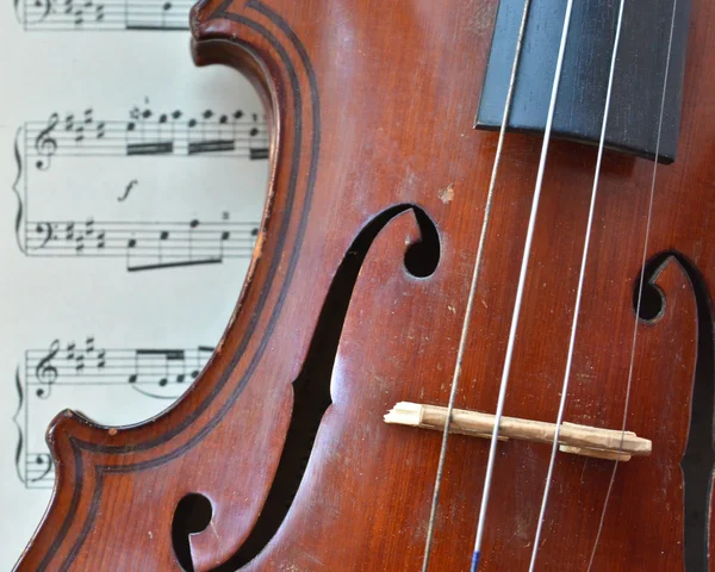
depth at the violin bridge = 232 millimetres
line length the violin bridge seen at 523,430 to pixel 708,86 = 80 millimetres
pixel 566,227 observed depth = 242 millimetres
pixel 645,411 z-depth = 241 millimetres
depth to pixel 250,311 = 242 millimetres
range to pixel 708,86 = 248 millimetres
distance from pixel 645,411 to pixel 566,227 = 39 millimetres
